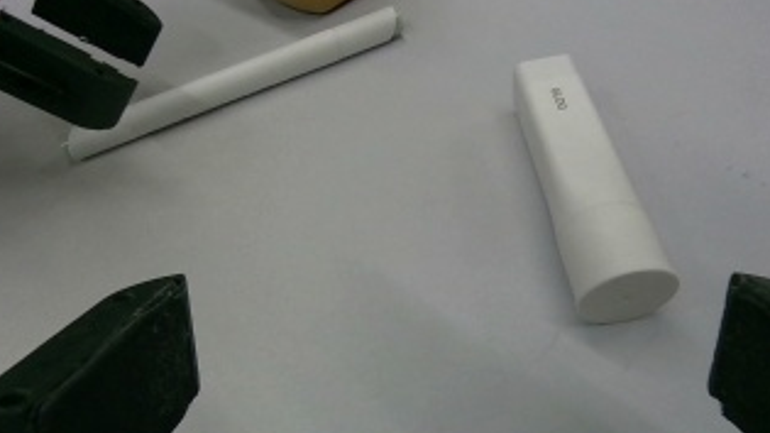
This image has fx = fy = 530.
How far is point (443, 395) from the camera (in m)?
0.14
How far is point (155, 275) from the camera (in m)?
0.18
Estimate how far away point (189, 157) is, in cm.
20.5
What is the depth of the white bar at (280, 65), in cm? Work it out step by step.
Actual size ≈ 14.3 cm
Opposite edges: (66, 148), (397, 20)
Size in pixels = √((397 − 66)² + (148 − 20)²) = 355 px
Distance from the camera = focal length × actual size / size in pixels = 530 × 14.3 / 355 = 21.3 cm
